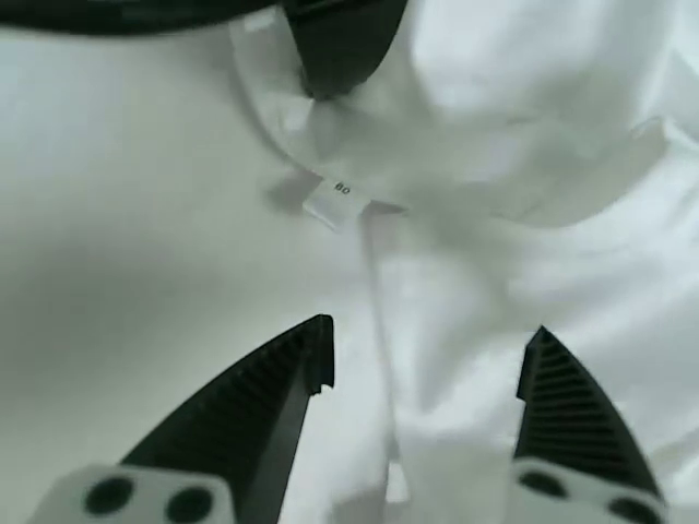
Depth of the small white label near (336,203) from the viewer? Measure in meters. roughly 0.151 m
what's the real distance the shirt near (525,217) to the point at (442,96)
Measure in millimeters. roughly 47 mm
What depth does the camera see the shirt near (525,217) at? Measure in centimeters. roughly 16.0 cm
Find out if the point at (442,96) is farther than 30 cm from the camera no
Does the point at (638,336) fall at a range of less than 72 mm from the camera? no
